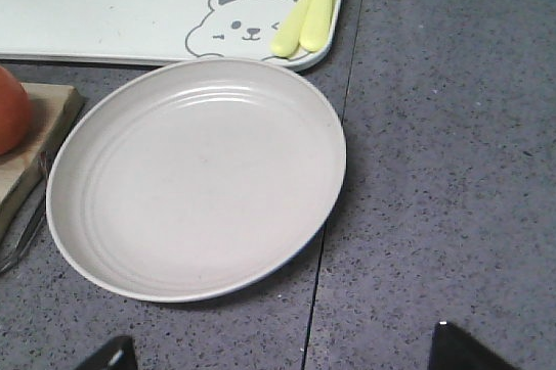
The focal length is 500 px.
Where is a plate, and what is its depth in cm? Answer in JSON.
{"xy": [195, 180], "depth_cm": 34.6}
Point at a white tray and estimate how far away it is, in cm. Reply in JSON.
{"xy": [156, 31], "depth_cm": 44.0}
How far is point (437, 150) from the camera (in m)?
0.33
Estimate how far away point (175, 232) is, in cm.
32.6
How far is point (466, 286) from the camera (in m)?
0.28
